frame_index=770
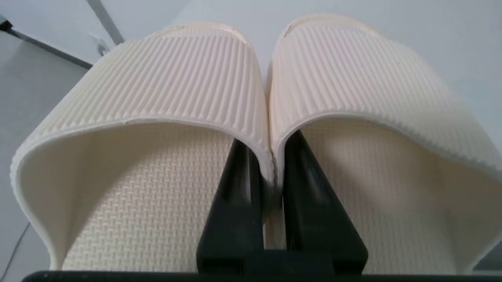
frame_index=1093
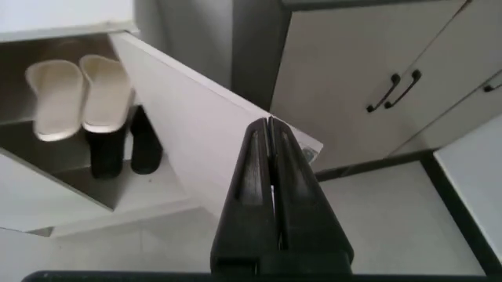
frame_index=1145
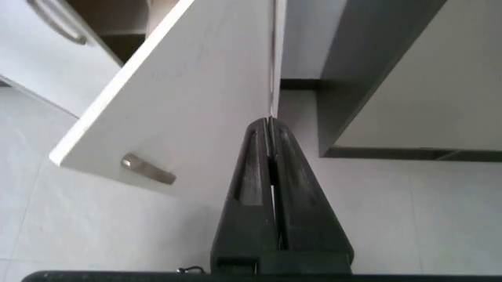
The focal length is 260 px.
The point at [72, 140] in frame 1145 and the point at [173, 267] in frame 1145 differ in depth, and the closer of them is the point at [72, 140] in frame 1145.
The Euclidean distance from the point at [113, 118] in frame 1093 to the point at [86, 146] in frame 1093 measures 31.2 centimetres.
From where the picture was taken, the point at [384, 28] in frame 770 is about 36.9 centimetres away.
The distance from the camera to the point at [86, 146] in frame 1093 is 71.2 centimetres.
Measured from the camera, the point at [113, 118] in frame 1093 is 47.9 centimetres away.
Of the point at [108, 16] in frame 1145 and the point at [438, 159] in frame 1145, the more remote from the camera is the point at [438, 159] in frame 1145.
